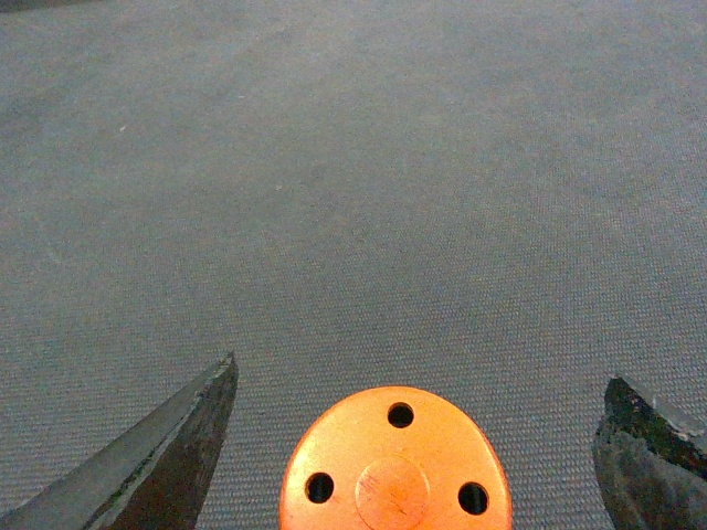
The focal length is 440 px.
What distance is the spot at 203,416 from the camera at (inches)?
It's about 3.3 inches away.

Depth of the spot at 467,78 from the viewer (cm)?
Approximately 38.6 centimetres.

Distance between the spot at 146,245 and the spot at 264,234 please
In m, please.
They're about 0.075 metres apart.

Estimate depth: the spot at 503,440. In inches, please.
Approximately 6.6 inches.

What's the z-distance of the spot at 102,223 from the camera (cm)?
Approximately 29.4 centimetres.

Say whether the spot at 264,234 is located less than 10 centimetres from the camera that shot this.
no

